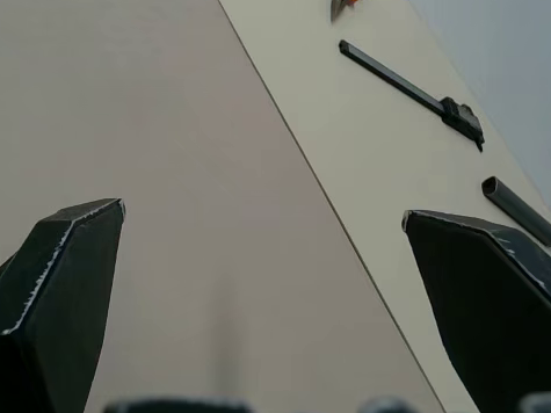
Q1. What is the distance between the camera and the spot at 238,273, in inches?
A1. Roughly 9.6 in from the viewpoint.

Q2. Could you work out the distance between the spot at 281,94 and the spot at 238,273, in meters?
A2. It comes to 0.163 m.

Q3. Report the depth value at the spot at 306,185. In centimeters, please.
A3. Depth: 32.2 cm.

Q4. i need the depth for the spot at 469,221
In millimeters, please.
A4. About 86 mm from the camera.

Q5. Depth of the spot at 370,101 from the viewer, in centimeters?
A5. 43.5 cm, roughly.

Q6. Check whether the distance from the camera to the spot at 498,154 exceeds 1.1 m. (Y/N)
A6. N

